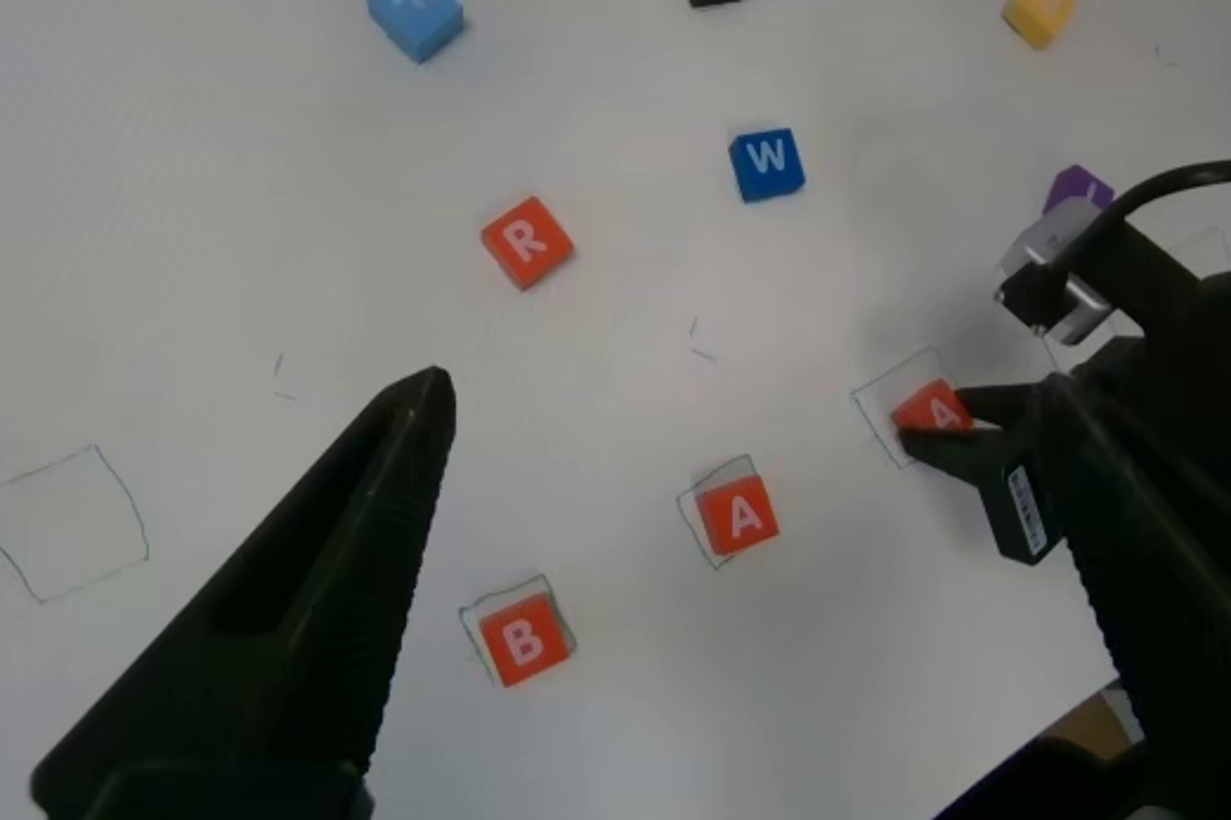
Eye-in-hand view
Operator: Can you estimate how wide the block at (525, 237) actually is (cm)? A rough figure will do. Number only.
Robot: 3
